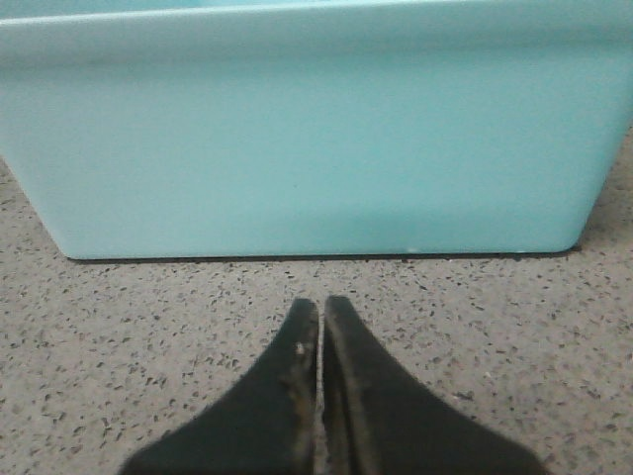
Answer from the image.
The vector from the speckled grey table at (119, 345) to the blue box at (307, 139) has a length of 10.3 centimetres.
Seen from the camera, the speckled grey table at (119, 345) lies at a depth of 18.2 centimetres.
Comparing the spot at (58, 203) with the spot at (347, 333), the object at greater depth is the spot at (58, 203).
